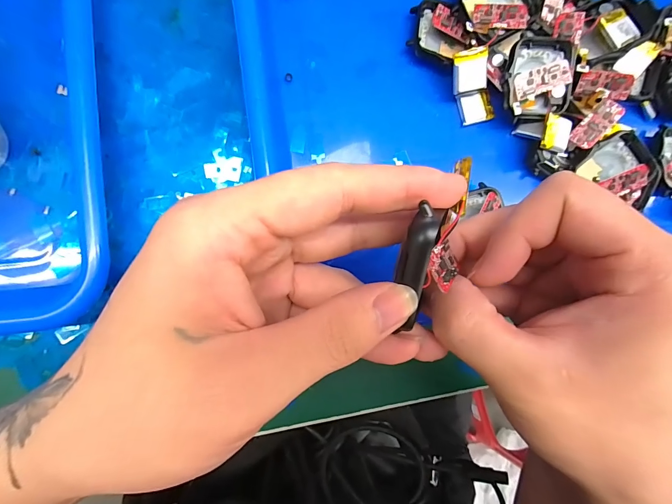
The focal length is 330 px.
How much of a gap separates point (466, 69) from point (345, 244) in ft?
0.465

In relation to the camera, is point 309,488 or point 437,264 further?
point 309,488

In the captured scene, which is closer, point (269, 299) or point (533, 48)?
point (269, 299)

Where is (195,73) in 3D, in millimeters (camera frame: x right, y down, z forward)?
(-81, -104, 193)

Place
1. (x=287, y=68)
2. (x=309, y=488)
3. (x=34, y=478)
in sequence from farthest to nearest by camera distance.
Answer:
(x=309, y=488), (x=287, y=68), (x=34, y=478)

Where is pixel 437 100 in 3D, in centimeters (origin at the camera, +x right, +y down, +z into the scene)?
(6.4, -9.5, 20.8)

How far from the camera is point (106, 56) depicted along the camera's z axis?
0.605 ft

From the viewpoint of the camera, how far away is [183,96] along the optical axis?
19.0 cm

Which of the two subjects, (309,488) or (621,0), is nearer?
(621,0)

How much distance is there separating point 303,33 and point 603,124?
18.8 cm

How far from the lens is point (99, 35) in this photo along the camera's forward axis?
0.184 meters

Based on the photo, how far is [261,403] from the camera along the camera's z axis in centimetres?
8.7

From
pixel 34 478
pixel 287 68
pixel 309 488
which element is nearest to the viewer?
pixel 34 478

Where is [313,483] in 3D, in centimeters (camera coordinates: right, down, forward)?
(-1.8, 18.8, 26.9)

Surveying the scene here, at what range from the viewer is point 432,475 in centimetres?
36.6

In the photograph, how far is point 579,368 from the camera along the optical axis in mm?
108

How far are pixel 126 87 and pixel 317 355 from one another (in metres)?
0.189

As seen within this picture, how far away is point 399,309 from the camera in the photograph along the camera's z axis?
105mm

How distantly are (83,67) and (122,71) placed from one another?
0.027 m

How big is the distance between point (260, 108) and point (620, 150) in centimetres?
22.1

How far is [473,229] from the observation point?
0.460 feet

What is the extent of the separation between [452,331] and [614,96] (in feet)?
0.671

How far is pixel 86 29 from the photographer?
0.163m
